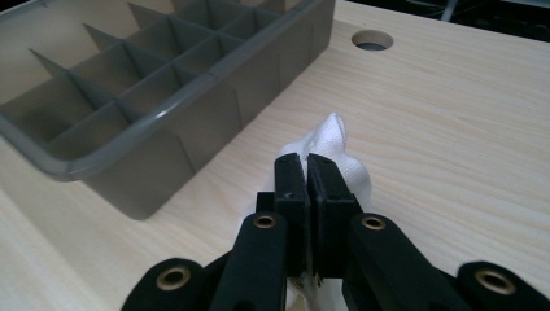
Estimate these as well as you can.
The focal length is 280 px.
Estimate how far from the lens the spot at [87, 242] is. The camera depth at the spot at [87, 242] is 0.200m.
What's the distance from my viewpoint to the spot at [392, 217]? The spot at [392, 217] appears at a camera distance of 0.198m.
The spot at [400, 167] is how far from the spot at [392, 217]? The distance separating the spot at [392, 217] and the spot at [400, 167] is roughly 0.044m.
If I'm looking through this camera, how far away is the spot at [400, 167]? The spot at [400, 167] sits 0.222m from the camera.
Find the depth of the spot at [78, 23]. From the lens, the spot at [78, 23] is about 0.302m away.
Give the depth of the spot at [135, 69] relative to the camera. From where the picture was taken, the spot at [135, 69] is about 0.299m away.
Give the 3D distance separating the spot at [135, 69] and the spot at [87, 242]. The Euclidean distance from the spot at [135, 69] to the spot at [87, 242] measures 0.184m.
